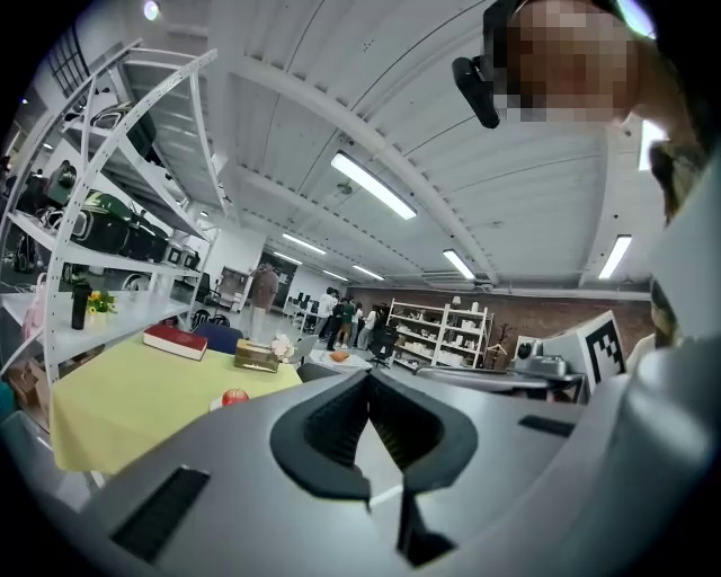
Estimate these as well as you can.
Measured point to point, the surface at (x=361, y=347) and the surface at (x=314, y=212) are 4.36 metres apart.
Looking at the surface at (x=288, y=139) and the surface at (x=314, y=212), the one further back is the surface at (x=314, y=212).
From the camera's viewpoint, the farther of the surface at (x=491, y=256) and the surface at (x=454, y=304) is the surface at (x=454, y=304).
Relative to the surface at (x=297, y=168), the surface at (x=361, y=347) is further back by 3.35 metres.
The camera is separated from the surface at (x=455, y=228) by 2.31 metres.
